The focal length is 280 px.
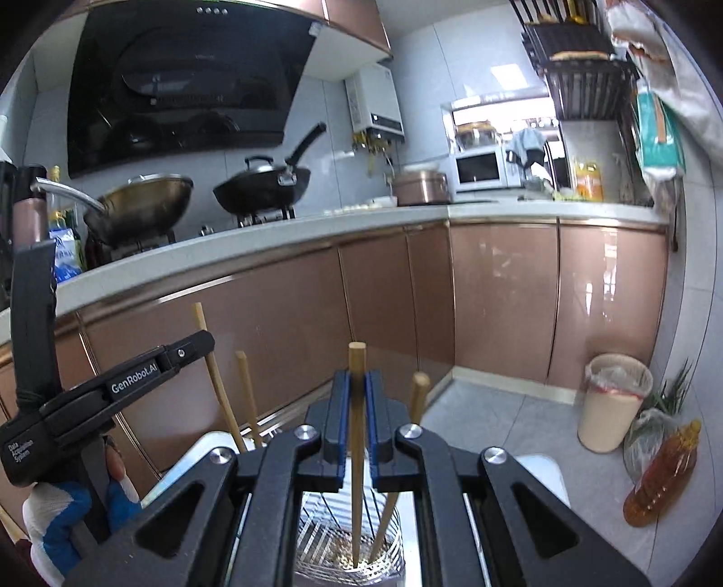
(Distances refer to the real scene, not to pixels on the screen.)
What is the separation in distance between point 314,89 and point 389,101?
46.0 cm

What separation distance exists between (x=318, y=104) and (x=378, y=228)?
97.3 cm

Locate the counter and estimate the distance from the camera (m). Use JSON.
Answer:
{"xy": [271, 244], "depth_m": 0.506}

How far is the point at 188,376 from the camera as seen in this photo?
0.413 m

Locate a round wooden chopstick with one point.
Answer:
(356, 452)

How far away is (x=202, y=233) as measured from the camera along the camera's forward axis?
1.767 ft

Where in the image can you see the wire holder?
(348, 538)

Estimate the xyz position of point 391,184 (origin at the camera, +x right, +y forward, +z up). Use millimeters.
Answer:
(191, 1476, 681)

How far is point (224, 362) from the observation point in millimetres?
465

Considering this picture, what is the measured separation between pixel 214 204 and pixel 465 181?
1.291 meters

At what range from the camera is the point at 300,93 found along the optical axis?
1077mm

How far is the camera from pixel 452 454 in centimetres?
6.8

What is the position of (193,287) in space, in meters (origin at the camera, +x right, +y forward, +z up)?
(-0.279, 0.410, 0.028)

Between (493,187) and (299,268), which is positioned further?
(493,187)

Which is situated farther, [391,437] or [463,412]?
[463,412]

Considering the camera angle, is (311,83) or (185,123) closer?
(185,123)

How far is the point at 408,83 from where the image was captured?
1348 mm

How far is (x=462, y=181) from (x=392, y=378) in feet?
3.898

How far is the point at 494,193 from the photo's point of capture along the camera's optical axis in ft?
4.230

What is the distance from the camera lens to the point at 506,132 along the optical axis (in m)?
1.208
